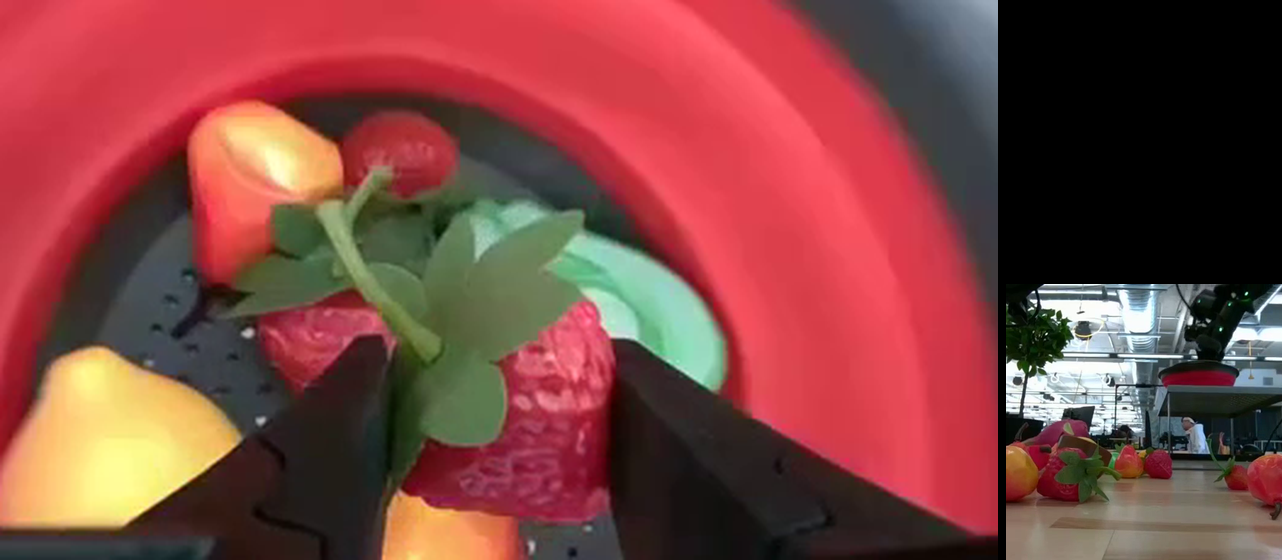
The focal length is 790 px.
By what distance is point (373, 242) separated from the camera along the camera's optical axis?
0.468 feet

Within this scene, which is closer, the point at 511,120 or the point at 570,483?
the point at 570,483

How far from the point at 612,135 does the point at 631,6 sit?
1.09 inches

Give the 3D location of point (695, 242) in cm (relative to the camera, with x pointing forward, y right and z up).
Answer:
(16.2, 3.9, 0.8)

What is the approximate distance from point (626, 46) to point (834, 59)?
0.04 meters

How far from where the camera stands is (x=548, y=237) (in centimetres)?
10.7

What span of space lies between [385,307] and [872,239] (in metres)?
0.09

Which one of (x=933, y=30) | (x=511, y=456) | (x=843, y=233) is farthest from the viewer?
(x=843, y=233)

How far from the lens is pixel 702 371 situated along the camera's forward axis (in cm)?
15.3

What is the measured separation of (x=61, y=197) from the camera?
0.13 m

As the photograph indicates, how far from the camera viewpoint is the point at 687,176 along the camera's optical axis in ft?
0.52

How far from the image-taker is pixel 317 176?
0.14 m

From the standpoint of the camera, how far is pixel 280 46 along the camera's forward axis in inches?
5.55

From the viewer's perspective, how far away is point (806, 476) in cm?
7.0

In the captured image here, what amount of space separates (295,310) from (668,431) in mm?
78

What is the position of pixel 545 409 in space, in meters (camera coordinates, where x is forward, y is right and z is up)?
(0.094, 0.005, -0.015)

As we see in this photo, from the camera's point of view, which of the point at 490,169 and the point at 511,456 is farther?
the point at 490,169

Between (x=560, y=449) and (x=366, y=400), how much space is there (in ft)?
0.09

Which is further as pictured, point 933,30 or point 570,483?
point 933,30

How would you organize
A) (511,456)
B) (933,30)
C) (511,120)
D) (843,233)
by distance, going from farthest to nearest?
(511,120) → (843,233) → (933,30) → (511,456)

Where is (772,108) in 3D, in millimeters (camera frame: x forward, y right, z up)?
(142, 48, 30)

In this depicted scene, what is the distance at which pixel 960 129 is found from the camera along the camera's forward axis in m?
0.12
